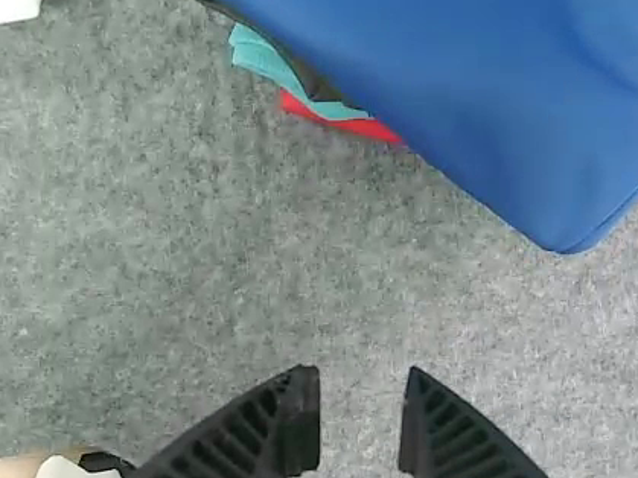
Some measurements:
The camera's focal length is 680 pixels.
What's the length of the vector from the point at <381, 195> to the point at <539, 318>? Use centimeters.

8.2 cm

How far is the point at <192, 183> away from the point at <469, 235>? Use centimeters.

10.3 cm

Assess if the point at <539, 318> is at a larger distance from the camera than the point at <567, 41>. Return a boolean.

true

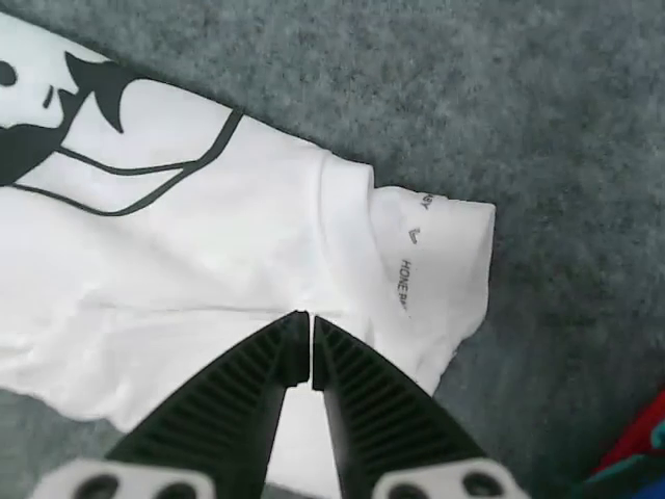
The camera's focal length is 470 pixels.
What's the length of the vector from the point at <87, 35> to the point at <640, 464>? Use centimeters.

27.2 cm

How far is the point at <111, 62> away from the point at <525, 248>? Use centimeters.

18.7 cm

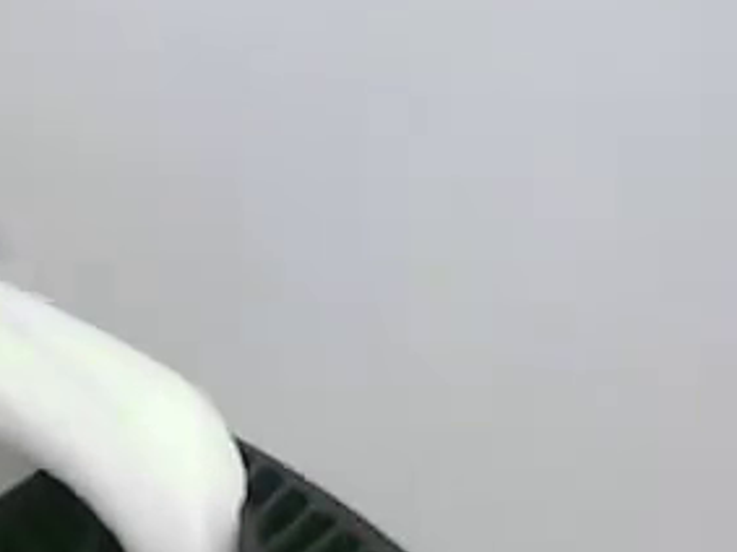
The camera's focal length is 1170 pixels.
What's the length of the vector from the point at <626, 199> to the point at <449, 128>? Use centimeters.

6.0 cm

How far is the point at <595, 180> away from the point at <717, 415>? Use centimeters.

8.5 cm

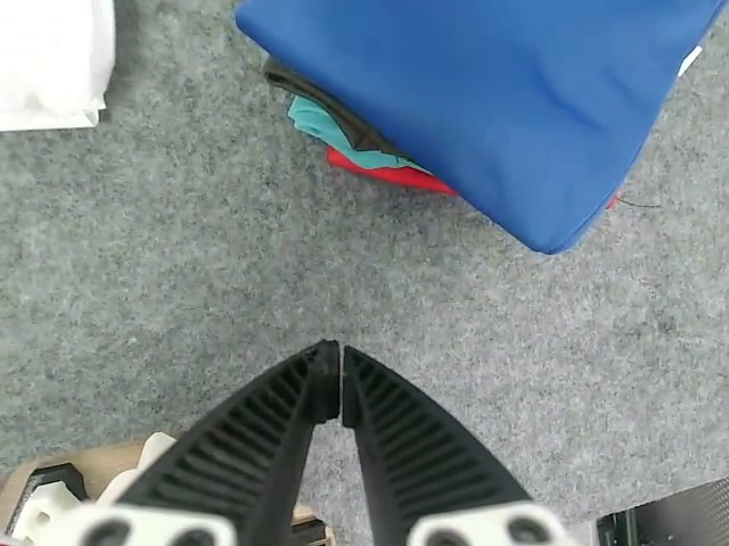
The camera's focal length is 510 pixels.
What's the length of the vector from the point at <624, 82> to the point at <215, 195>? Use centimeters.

16.7 cm

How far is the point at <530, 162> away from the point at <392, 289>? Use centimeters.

9.2 cm

